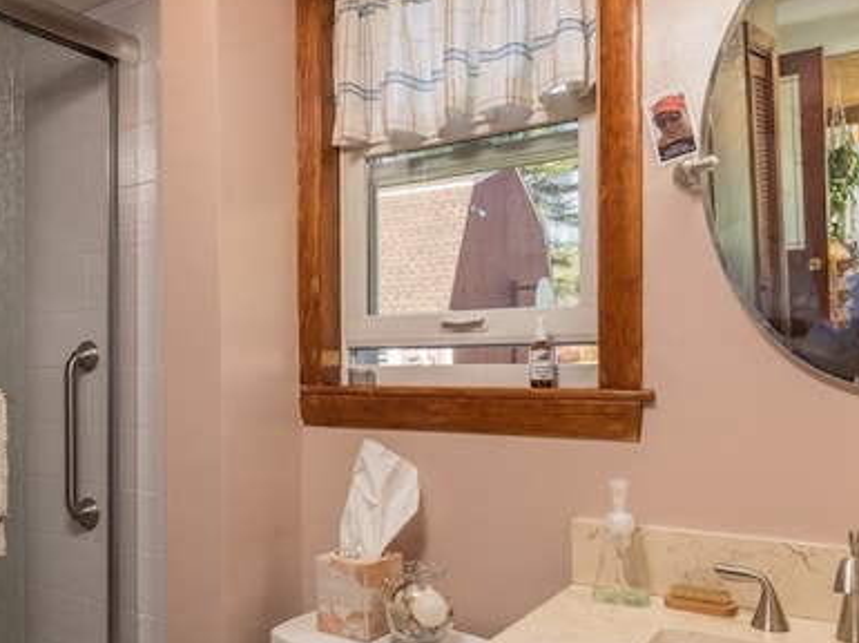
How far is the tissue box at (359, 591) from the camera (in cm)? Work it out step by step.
Edges: (360, 559), (361, 641)
Actual span: about 14.1 cm
Apparent span = sqrt((361 - 360)^2 + (641 - 559)^2) = 82 px
Focal length: about 780 px
Depth = focal length * actual span / apparent span = 780 * 14.1 / 82 = 134.1 cm
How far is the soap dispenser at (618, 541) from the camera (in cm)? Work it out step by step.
Edges: (621, 477), (621, 604)
Actual span: about 19.7 cm
Apparent span = 604 - 477 = 127 px
Depth = focal length * actual span / apparent span = 780 * 19.7 / 127 = 121.0 cm
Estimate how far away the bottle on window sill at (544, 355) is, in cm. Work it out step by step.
Edges: (539, 314), (543, 388)
Actual span: about 12.8 cm
Apparent span = sqrt((543 - 539)^2 + (388 - 314)^2) = 74 px
Depth = focal length * actual span / apparent span = 780 * 12.8 / 74 = 134.9 cm
